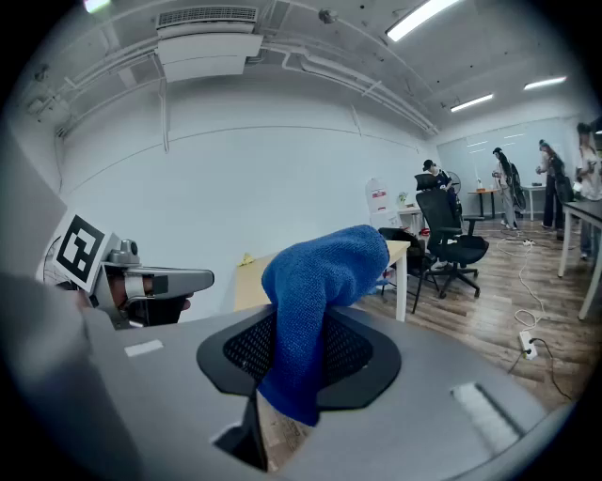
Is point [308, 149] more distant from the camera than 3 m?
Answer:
Nope
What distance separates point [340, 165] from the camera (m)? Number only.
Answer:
1.81
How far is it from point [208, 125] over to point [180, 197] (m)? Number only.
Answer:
0.83
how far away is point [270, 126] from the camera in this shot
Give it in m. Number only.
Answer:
1.40
